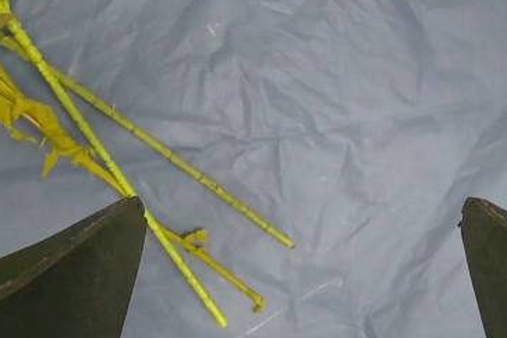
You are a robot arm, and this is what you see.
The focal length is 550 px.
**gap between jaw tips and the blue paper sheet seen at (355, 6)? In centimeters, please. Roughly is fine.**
23 cm

